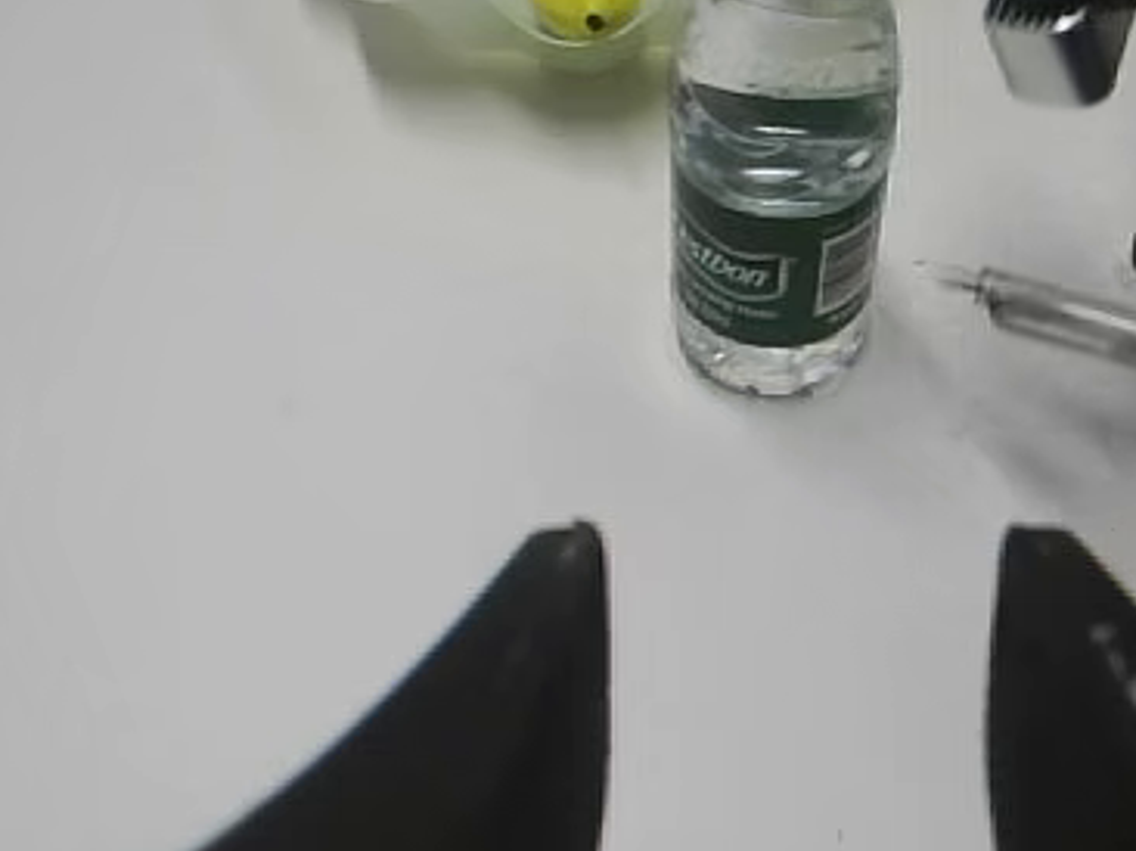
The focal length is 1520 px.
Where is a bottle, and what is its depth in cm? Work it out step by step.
Location: (786, 63)
Endpoints: (675, 90), (895, 103)
Apparent span = √((895 - 675)² + (103 - 90)²) = 220 px
Real span ≈ 5.4 cm
Distance from the camera = focal length · real span / apparent span = 1520 · 5.4 / 220 = 37.3 cm
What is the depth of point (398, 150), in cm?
50.3
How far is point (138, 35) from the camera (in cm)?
53.7
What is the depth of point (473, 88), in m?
0.53
